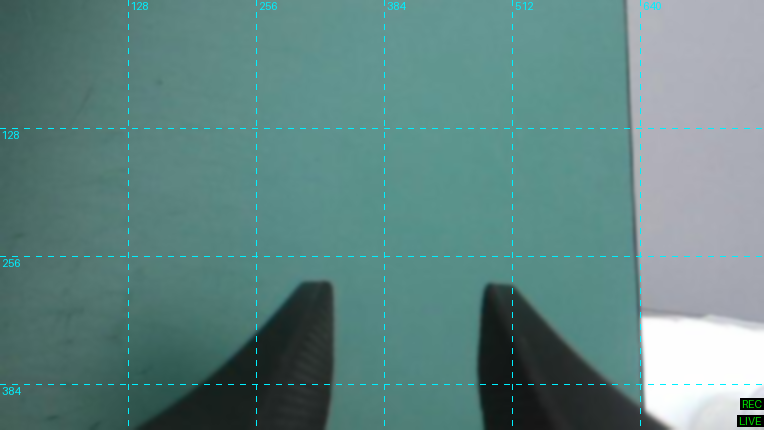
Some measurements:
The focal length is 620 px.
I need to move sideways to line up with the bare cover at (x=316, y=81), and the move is 5.6 centimeters left.
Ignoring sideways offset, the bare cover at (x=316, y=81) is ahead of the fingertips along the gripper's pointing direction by 28.4 centimeters.
